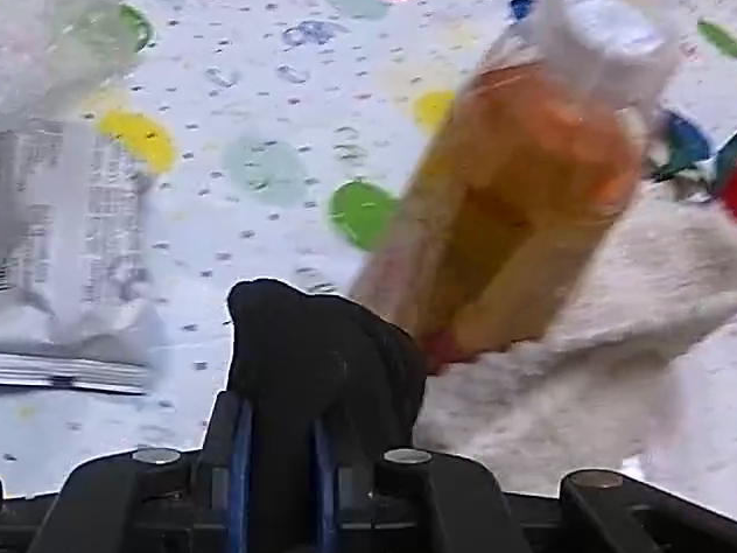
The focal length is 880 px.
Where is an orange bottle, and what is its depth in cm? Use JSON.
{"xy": [530, 167], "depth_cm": 23.0}
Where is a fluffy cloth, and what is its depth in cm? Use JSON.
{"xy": [581, 398], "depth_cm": 28.2}
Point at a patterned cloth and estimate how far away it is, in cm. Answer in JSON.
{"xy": [309, 35], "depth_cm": 49.5}
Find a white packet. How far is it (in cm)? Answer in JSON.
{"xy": [50, 299], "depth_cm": 29.8}
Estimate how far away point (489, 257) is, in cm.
24.7
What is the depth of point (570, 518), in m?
0.088
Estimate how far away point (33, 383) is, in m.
0.300
